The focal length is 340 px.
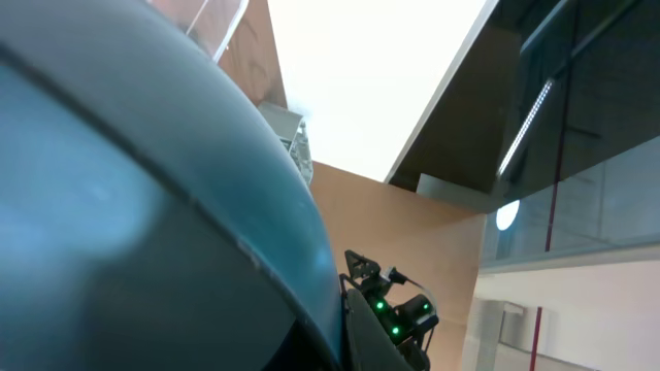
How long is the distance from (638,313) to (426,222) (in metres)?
1.805

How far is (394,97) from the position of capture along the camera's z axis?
0.789 m

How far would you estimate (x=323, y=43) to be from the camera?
0.684 meters

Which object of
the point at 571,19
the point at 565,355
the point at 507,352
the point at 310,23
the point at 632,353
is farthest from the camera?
the point at 507,352

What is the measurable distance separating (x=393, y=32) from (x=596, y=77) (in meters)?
1.747

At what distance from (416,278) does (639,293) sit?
1.762m

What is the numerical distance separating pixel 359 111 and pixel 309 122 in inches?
7.90

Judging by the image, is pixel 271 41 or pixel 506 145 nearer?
pixel 271 41

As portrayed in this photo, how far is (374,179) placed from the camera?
131.0 centimetres

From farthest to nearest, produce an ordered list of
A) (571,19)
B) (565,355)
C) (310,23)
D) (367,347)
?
(565,355), (571,19), (310,23), (367,347)

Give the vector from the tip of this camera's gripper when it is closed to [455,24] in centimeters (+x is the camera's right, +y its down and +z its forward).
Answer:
(20.4, -30.1, 45.4)

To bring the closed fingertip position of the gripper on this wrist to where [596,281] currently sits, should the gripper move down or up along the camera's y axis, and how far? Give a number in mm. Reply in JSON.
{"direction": "down", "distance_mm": 611}

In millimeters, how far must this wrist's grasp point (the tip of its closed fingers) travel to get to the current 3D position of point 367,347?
33

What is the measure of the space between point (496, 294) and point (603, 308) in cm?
96.5

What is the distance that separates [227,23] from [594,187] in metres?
2.726

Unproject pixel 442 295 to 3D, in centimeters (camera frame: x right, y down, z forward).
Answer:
(40.1, 39.5, 120.8)

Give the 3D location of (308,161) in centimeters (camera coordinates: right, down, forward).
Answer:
(-7.6, -8.2, 109.9)

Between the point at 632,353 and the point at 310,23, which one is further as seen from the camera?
the point at 632,353

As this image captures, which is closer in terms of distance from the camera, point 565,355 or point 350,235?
point 350,235

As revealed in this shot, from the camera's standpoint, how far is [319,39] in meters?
0.674

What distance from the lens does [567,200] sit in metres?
2.467

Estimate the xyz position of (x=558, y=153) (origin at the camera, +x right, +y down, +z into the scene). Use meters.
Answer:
(1.399, -0.206, 2.052)

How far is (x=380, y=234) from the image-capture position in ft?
4.087

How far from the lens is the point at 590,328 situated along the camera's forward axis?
7.685 feet

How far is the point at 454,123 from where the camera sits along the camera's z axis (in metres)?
1.895

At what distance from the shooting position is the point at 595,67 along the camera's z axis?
5.626 feet

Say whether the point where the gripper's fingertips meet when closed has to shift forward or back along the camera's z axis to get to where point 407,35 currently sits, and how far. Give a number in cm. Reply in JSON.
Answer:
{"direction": "forward", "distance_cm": 50.5}
